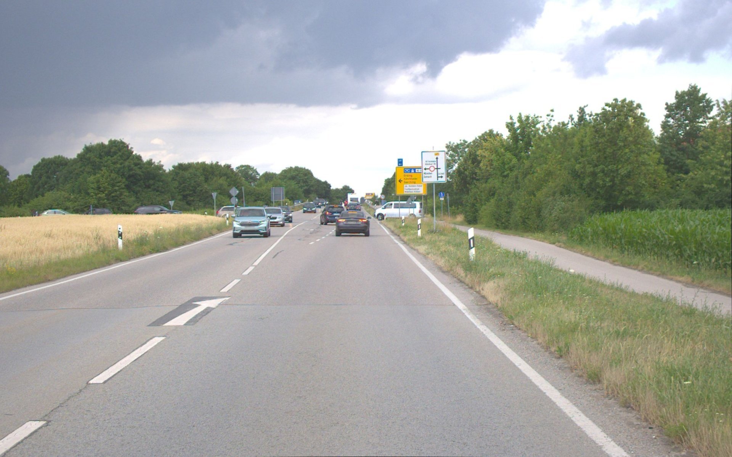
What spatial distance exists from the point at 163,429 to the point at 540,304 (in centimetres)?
880

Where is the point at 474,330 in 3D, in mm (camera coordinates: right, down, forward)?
(1389, 1321, 16294)

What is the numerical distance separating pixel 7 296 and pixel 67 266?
27.8ft

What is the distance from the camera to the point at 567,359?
507 inches

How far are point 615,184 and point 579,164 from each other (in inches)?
241

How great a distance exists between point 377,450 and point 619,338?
522 cm

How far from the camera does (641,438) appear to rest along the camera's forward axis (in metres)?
8.72

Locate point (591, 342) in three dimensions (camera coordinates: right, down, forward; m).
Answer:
(2.21, 1.14, 12.65)

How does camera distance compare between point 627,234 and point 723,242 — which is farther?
point 627,234

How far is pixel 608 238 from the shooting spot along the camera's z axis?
48360 mm

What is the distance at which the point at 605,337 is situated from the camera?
1293 cm

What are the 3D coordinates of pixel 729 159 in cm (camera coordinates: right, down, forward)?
(1739, -305, 6206)

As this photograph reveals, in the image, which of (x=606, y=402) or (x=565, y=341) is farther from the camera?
(x=565, y=341)

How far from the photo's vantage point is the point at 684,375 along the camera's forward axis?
975 centimetres

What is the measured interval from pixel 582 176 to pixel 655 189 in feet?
23.7

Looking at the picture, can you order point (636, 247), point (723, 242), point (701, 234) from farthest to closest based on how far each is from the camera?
point (636, 247) > point (701, 234) > point (723, 242)

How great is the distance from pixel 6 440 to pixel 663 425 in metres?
4.38

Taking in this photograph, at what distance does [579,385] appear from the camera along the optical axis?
11.3 m

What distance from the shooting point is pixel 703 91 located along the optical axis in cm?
6934

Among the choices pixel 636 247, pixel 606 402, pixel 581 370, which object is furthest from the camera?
pixel 636 247

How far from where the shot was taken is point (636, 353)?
1144cm

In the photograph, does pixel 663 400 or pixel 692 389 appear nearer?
pixel 692 389

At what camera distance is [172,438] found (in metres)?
8.61
